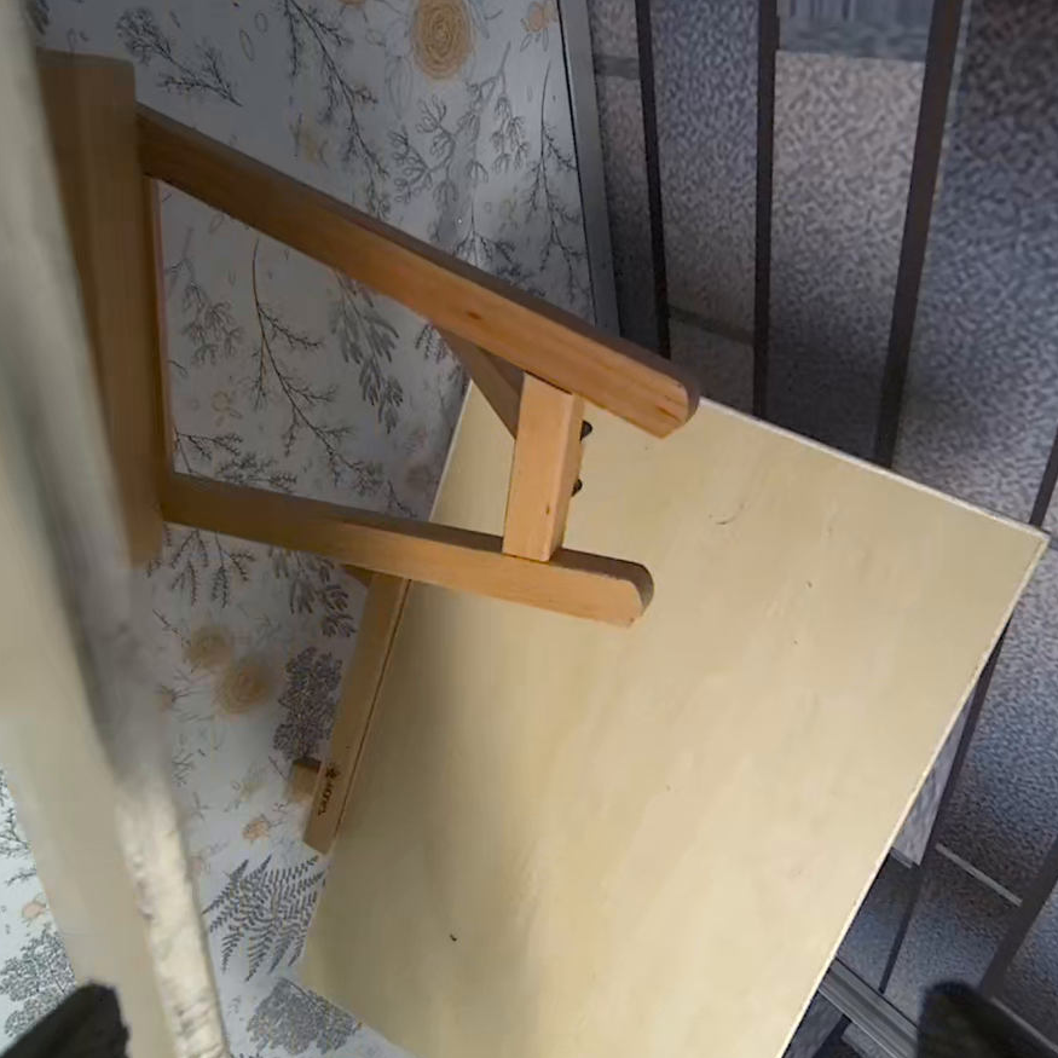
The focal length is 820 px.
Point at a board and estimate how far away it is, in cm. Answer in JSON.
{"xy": [625, 809], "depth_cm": 47.0}
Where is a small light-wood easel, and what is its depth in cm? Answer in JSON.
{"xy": [544, 365], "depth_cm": 26.0}
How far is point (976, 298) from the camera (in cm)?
42.3
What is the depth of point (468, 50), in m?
0.43
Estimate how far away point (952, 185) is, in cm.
40.0
